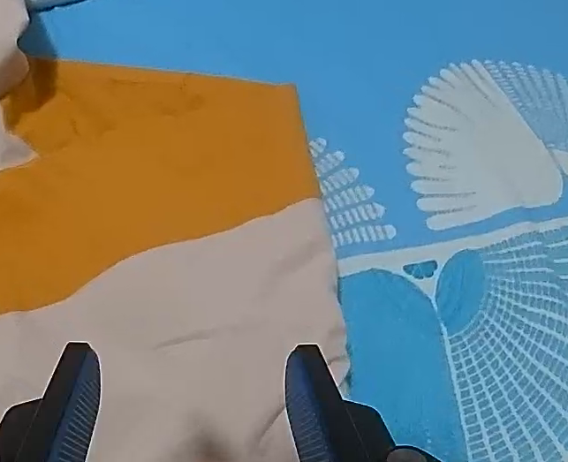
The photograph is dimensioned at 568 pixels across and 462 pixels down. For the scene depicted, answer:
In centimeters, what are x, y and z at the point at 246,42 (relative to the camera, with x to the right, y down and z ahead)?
(-2.7, -15.0, 41.8)

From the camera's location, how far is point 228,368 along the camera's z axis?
0.859ft

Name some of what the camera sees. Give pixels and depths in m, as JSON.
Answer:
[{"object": "blue patterned bed", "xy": [540, 41], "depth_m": 0.462}]

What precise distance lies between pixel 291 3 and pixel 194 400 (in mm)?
353

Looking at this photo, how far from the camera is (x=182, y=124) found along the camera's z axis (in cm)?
33.9

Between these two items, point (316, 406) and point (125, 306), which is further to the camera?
point (125, 306)

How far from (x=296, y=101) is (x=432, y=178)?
10.7 cm

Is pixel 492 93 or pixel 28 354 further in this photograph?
pixel 492 93

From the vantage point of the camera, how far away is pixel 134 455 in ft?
0.769

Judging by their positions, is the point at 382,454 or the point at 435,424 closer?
the point at 382,454

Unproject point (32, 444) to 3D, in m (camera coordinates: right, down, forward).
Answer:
(-0.041, 0.036, 0.079)

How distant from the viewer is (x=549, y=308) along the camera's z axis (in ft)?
0.982

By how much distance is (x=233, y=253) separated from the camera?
28.9 cm

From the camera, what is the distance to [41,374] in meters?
0.243

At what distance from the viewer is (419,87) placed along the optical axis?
0.403 metres

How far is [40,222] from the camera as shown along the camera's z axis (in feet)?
0.915

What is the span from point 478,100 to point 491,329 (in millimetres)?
192

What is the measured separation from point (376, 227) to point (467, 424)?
127mm
